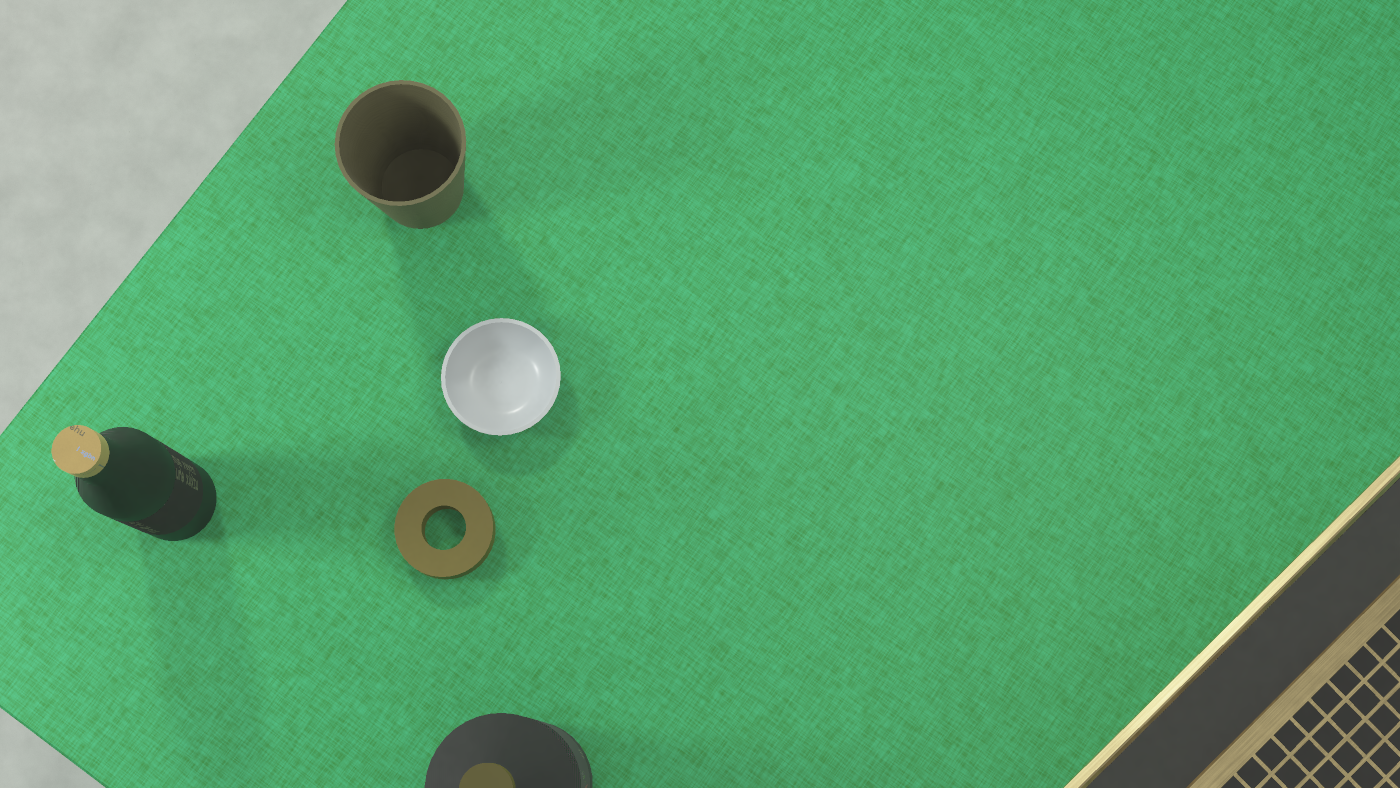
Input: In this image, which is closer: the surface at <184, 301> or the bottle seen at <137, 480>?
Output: The bottle seen at <137, 480>
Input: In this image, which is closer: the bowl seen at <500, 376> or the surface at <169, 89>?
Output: The bowl seen at <500, 376>
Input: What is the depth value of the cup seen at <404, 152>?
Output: Around 1.44 metres
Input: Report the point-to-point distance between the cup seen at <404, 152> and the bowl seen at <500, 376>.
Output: Around 0.19 metres
